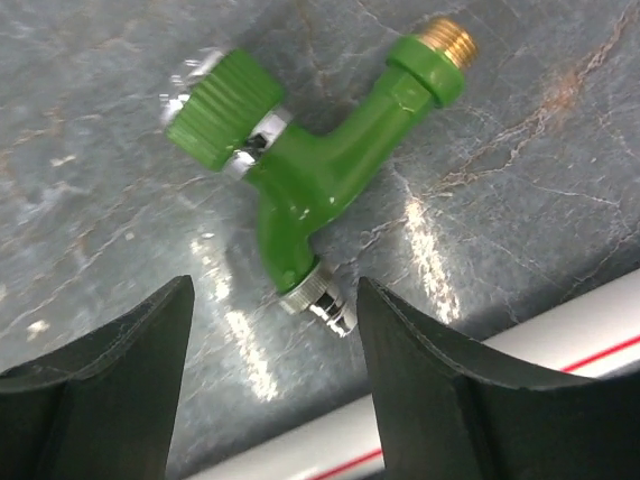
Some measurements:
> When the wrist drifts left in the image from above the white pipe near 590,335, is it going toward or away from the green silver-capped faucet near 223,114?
Toward
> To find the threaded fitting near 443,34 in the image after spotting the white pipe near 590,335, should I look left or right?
Left
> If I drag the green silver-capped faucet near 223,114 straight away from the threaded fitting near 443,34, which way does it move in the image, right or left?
Left
